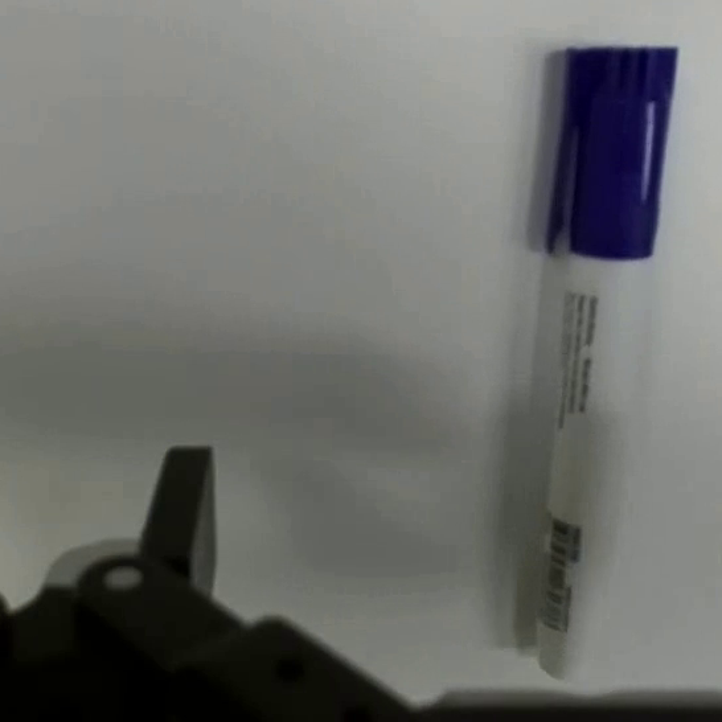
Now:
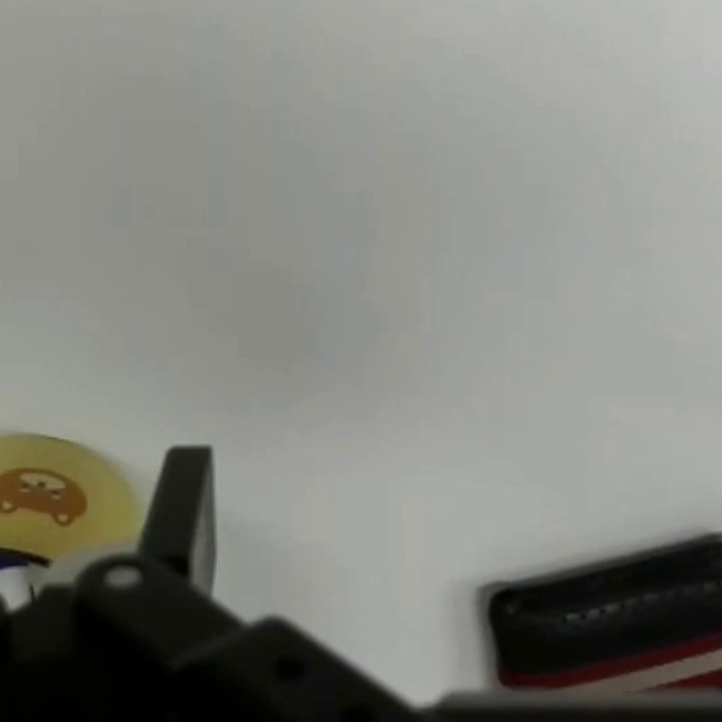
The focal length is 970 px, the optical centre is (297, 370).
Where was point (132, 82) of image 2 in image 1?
out of view
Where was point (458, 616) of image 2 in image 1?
out of view
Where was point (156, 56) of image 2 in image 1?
out of view
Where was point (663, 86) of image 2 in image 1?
out of view
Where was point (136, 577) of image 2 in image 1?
on the gripper
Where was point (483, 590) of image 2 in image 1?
out of view
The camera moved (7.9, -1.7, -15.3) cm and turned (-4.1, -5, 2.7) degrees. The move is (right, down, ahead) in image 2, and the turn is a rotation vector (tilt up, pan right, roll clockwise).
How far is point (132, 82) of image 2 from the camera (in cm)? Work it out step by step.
Match in image 1: out of view, so can't triangulate
Depth by eye: about 30.5 cm
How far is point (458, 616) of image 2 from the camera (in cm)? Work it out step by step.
Match in image 1: out of view, so can't triangulate
Depth by eye: about 39.6 cm
